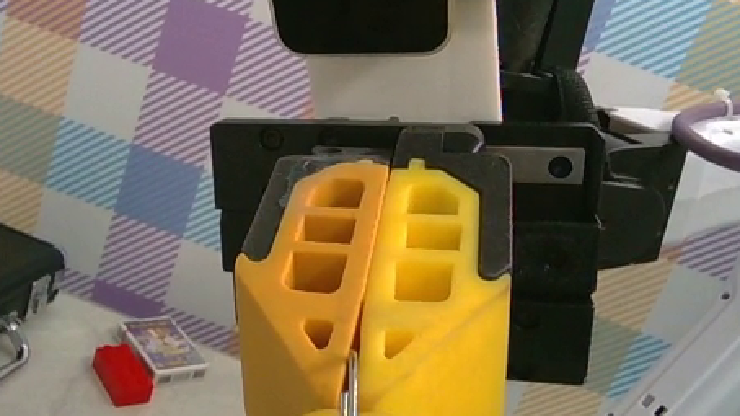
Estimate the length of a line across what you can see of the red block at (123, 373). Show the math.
Physical size ≈ 3.7 cm
Endpoints: (104, 385), (142, 363)
Apparent size = √((142 − 104)² + (385 − 363)²) = 44 px
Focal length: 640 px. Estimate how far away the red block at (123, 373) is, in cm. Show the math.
Depth = focal length × physical size / apparent size = 640 × 3.7 / 44 = 53.8 cm
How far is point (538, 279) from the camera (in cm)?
16.2
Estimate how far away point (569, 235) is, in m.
0.159
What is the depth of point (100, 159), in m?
0.741
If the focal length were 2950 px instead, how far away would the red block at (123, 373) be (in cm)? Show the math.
Depth = focal length × physical size / apparent size = 2950 × 3.7 / 44 = 248.1 cm
